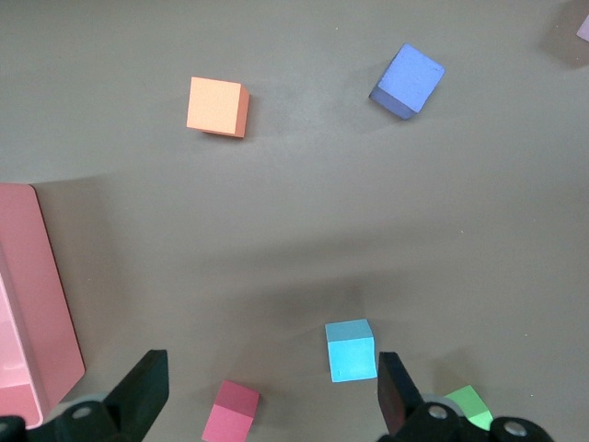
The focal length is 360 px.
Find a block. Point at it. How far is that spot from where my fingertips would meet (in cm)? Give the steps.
Where the fingertips would meet: at (274, 359), depth ≈ 16.4 cm
Block: at (411, 75), depth ≈ 41.8 cm
Ahead = object depth - fingertip depth = 41.8 - 16.4 = 25.4 cm
Right of the fingertips ≈ 14.5 cm
Down from the fingertips ≈ -23.8 cm
Total distance = √(ahead² + right² + down²) = √(25.4² + 14.5² + (-23.8)²) = 37.7 cm
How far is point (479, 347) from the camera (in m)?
0.530
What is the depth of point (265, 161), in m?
0.497
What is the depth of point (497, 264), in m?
0.510
